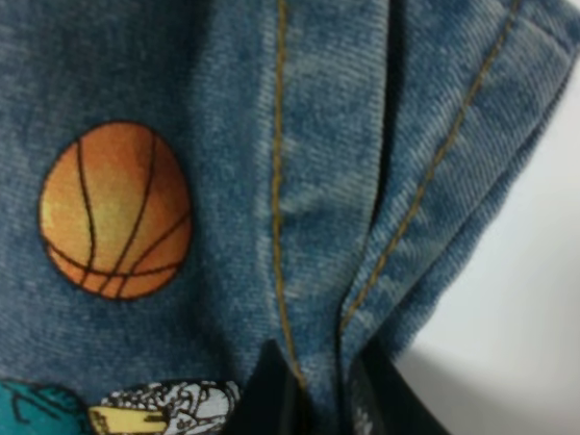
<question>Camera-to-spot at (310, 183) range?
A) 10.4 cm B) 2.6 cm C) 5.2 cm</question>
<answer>A</answer>
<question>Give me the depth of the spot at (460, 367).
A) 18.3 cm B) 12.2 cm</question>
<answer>B</answer>
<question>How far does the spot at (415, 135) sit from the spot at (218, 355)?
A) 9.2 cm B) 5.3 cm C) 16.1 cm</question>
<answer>B</answer>
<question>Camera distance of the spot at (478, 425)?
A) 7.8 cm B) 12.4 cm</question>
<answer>B</answer>
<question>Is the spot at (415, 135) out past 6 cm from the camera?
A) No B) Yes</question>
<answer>B</answer>
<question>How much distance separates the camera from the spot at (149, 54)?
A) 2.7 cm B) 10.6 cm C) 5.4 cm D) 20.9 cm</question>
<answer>B</answer>
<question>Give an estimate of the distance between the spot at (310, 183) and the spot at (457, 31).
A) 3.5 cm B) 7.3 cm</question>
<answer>A</answer>
